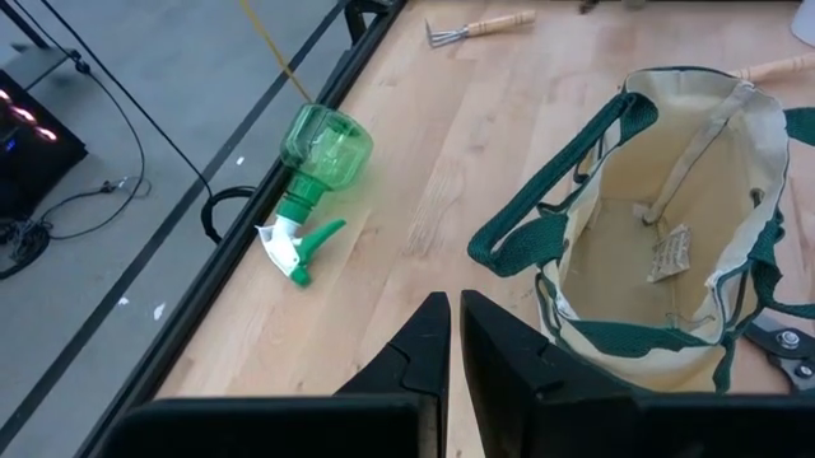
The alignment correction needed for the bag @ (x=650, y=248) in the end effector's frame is 195 millimetres to the right and 78 millimetres down.
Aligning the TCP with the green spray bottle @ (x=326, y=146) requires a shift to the left.
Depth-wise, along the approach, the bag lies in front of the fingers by 232 millimetres.
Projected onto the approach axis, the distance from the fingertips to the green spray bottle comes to 317 millimetres.
